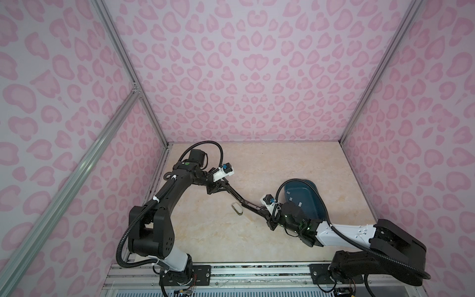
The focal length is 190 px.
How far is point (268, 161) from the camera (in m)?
1.140
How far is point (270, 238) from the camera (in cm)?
84.4
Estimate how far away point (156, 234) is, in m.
0.444
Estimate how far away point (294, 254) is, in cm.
80.3
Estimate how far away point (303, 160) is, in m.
1.140
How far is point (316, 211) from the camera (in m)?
0.913
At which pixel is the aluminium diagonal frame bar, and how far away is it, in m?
(122, 110), 0.817 m
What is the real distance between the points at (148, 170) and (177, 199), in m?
0.650
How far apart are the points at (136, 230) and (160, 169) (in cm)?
73.4
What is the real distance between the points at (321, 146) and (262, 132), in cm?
40.0
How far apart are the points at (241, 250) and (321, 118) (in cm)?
86.9
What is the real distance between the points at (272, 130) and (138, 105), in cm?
78.5
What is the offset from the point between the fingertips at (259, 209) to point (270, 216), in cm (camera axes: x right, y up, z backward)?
3.4, -0.4, 8.8
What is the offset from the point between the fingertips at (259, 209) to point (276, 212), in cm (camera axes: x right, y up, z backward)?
6.4, 1.2, 8.1
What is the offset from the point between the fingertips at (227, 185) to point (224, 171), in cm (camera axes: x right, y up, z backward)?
-0.5, 7.0, 10.9
